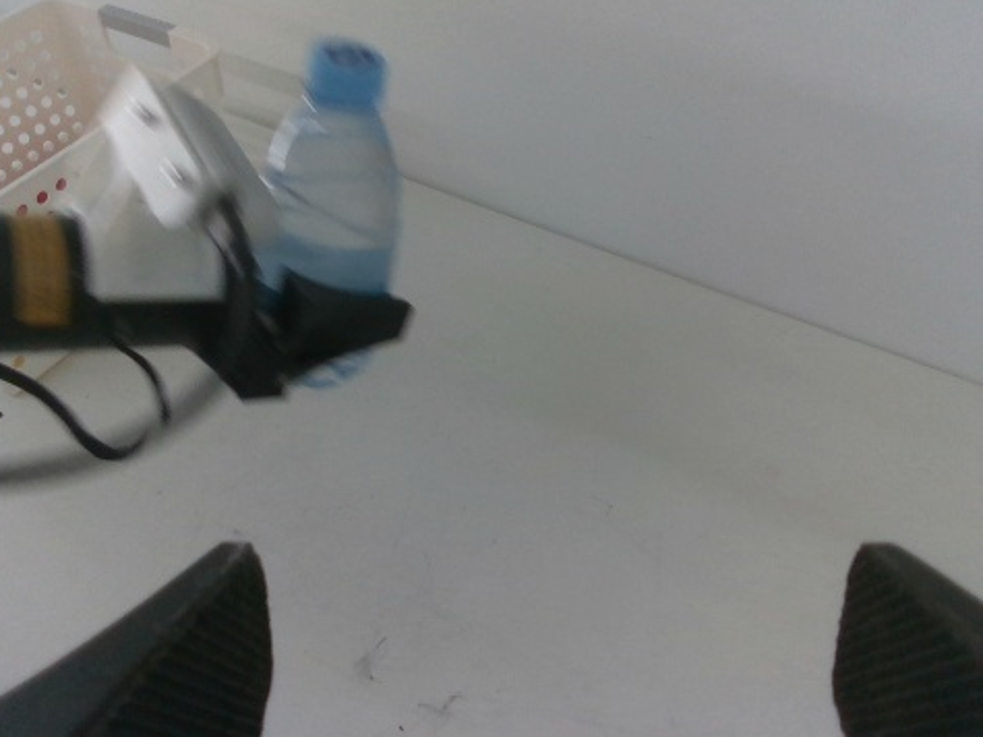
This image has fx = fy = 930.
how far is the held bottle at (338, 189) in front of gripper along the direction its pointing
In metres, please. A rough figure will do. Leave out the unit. 0.28
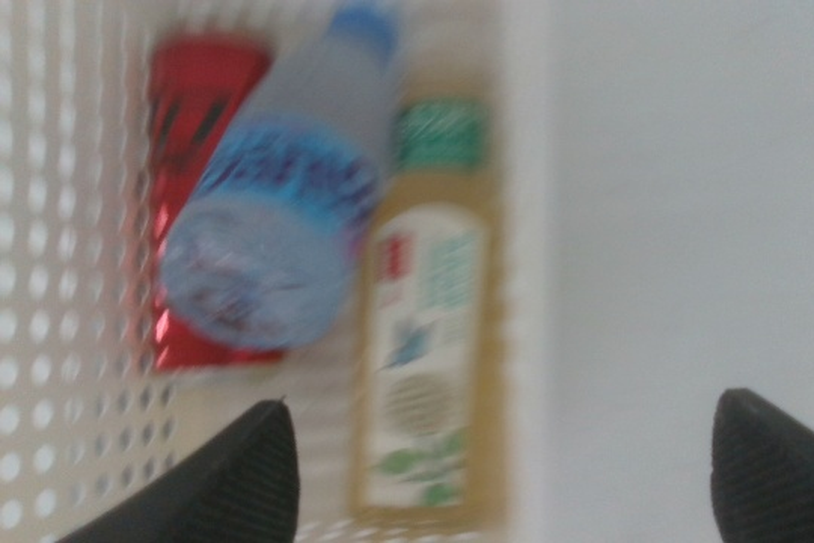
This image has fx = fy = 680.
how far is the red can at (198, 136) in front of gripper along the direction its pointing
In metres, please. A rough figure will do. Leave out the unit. 0.19
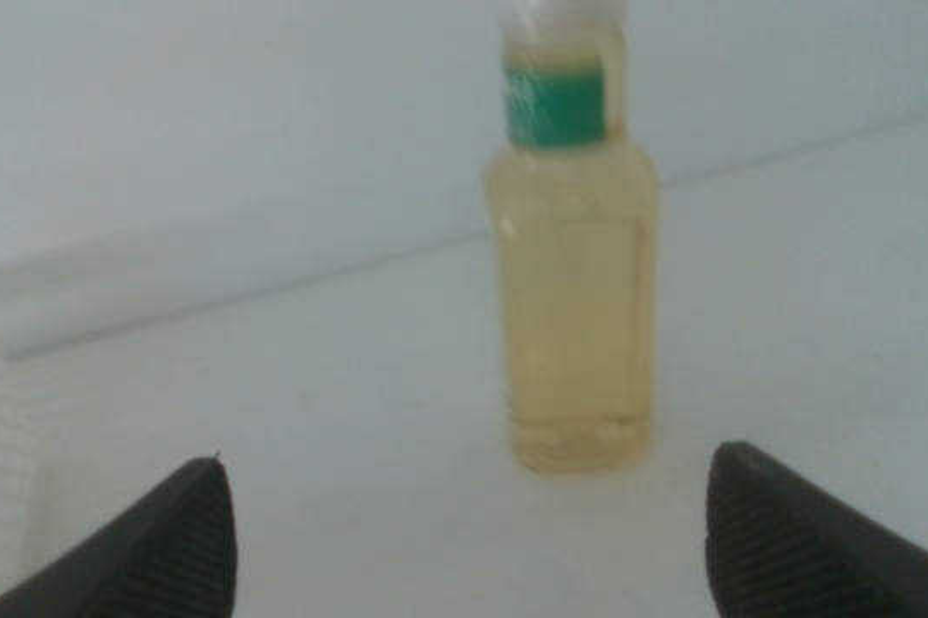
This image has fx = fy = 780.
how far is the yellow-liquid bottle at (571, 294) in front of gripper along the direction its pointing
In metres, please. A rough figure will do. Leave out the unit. 0.17
